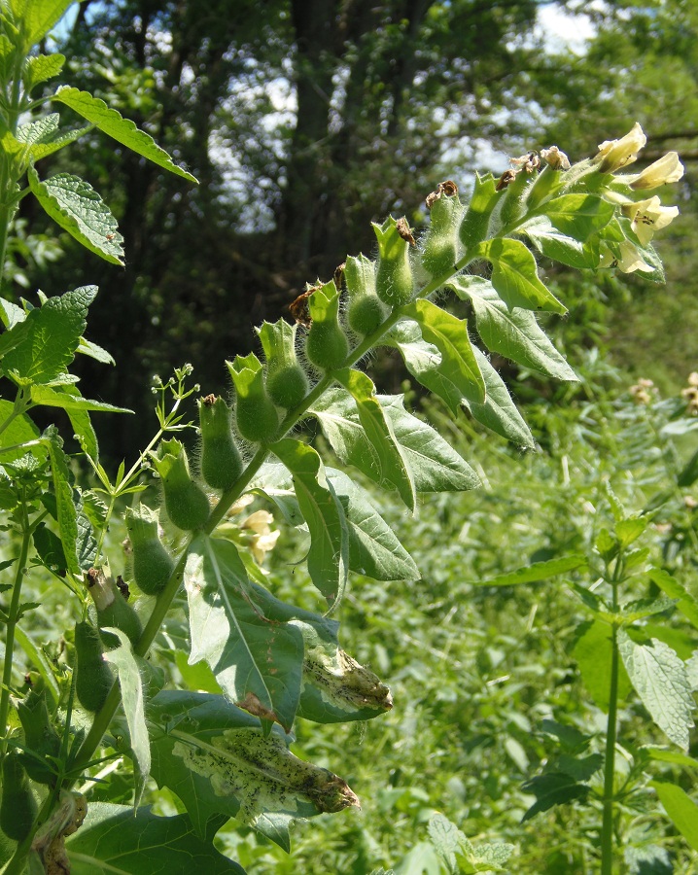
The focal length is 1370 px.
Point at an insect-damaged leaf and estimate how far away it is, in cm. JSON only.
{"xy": [235, 766], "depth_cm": 35.3}
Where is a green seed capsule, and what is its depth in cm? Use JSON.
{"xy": [38, 736], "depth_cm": 34.0}
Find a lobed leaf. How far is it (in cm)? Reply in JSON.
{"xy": [240, 633], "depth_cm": 32.7}
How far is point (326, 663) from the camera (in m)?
0.364
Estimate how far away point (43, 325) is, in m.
0.358
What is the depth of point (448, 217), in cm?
36.6
